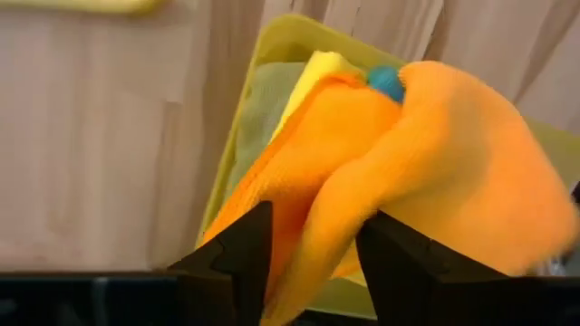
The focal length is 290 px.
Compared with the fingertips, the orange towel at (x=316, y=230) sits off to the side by 3 mm left.
